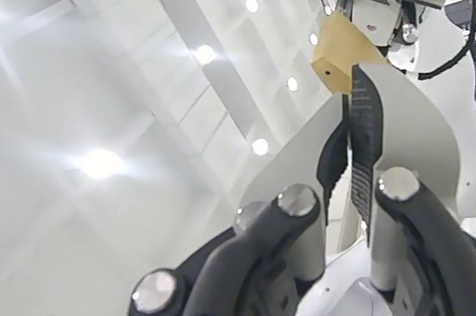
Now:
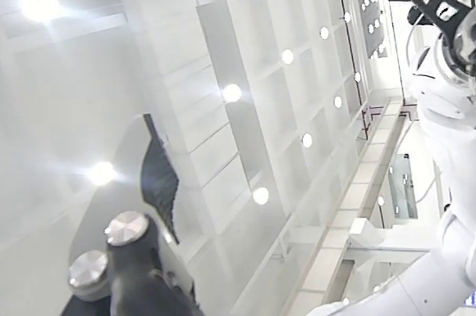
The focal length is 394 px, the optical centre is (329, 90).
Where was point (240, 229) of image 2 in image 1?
[246, 183]
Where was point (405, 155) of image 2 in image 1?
hidden
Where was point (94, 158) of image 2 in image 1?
[86, 149]
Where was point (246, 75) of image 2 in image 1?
[215, 33]
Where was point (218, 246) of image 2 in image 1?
[231, 201]
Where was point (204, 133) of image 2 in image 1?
[188, 100]
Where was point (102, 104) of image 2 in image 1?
[75, 96]
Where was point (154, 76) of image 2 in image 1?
[119, 56]
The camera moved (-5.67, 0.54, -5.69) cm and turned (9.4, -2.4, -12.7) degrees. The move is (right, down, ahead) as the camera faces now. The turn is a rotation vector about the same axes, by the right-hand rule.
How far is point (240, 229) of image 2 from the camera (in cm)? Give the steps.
Same point in image 1: (246, 183)
Lens distortion: small
Corrected for the turn = (246, 183) rotated by (-9.4, 2.4, 12.7) degrees = (233, 233)
Disparity in x = 233 - 240 = -7 px, too small to triangulate
Depth by eye ≈ 464.9 cm
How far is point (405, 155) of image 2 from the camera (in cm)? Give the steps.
Same point in image 1: hidden, so can't triangulate
Depth by eye ≈ 657.9 cm
